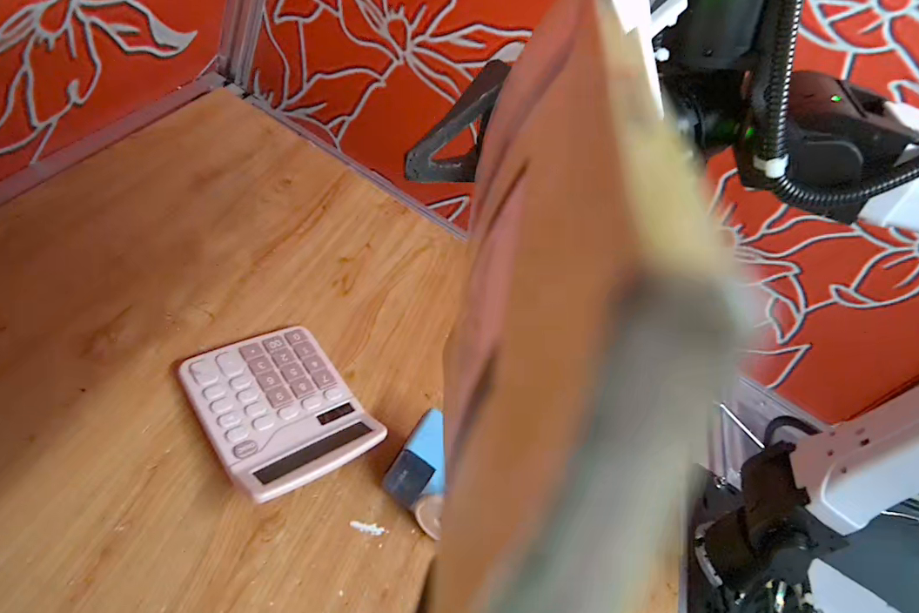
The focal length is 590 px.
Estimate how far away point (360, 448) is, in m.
0.464
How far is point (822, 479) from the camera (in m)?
0.491
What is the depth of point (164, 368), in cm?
48.7
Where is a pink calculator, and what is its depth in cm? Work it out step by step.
Location: (284, 418)
Endpoints: (211, 440), (338, 373)
Span in pixels = sqrt((338 - 211)^2 + (440 - 373)^2) = 144 px
True span ≈ 11.5 cm
Distance = focal length * true span / span in pixels = 590 * 11.5 / 144 = 47.1 cm
